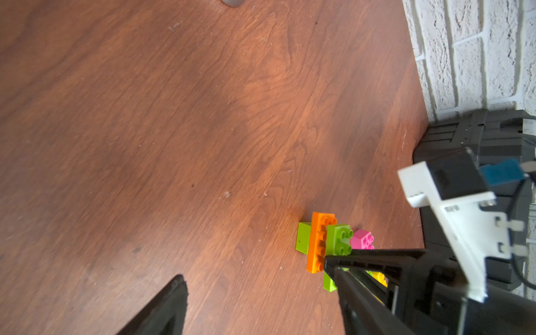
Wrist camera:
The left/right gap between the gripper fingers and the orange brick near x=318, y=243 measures 6.2 centimetres to the right.
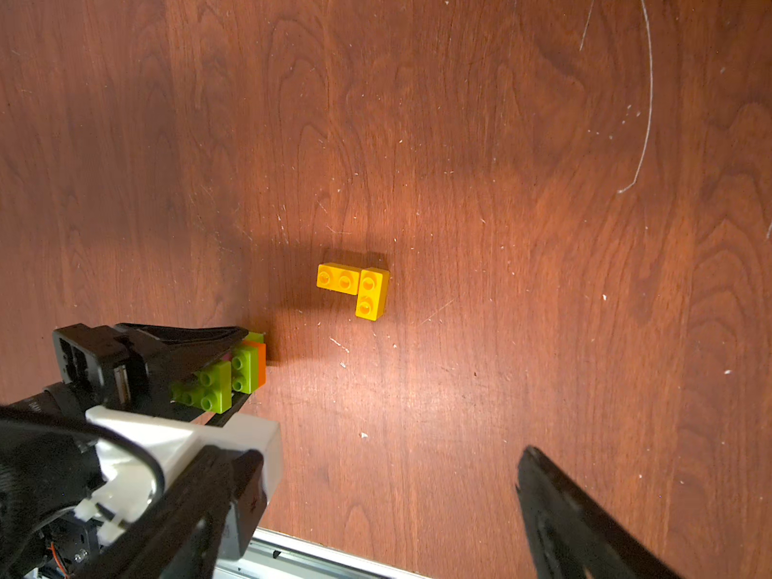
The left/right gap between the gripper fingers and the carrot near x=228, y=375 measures 10.9 centimetres to the left.
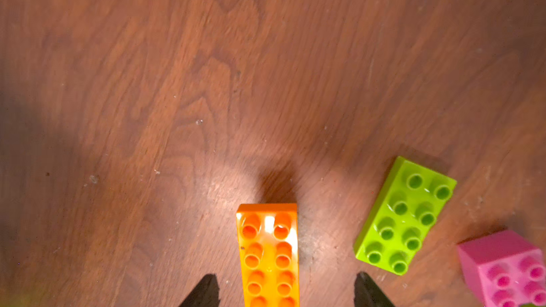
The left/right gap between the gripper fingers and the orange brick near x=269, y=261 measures 1.2 centimetres to the left.
